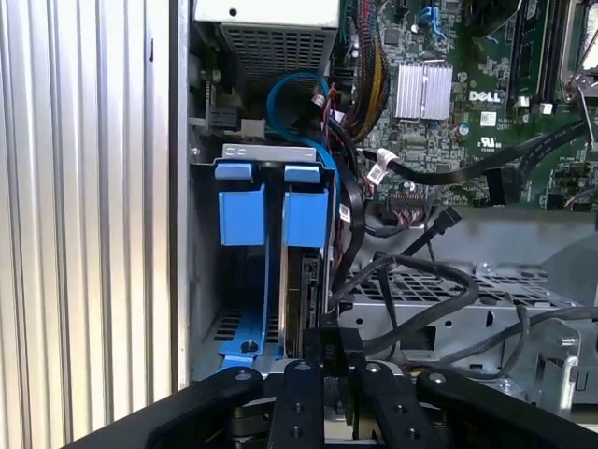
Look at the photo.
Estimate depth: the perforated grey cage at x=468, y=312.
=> about 9.8in
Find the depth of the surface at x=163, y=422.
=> about 3.5in
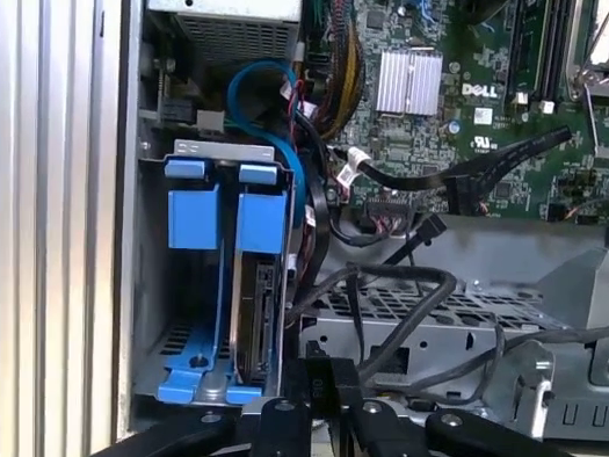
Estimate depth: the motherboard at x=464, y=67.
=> about 13.3in
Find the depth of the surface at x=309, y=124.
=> about 10.2in
